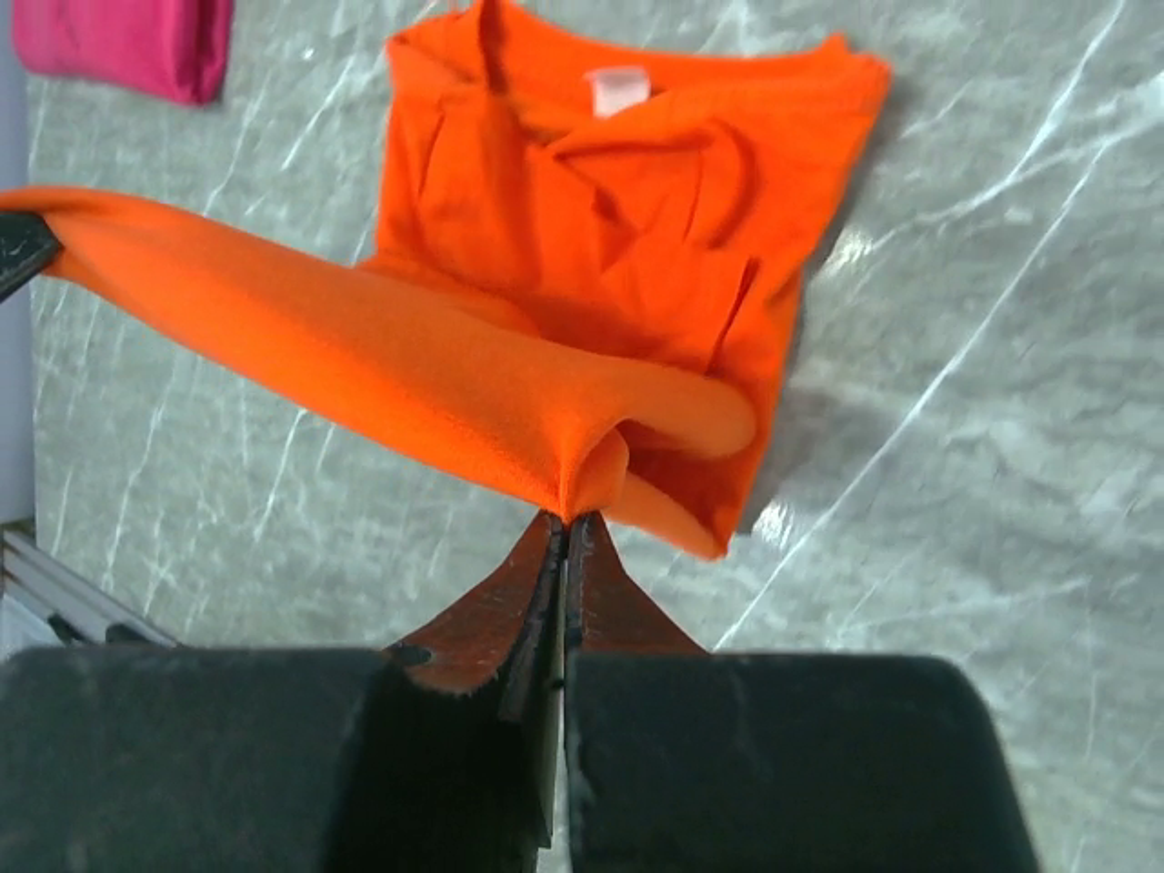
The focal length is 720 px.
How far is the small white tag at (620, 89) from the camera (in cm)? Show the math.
Actual size: about 2.6 cm
Edge pixels: (593, 95), (650, 83)
Apparent size = sqrt((650 - 593)^2 + (95 - 83)^2) = 58 px
Depth = focal length * actual size / apparent size = 720 * 2.6 / 58 = 32.3 cm
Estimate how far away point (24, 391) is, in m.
0.627
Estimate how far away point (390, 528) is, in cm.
42.5
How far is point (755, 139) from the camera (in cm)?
26.8
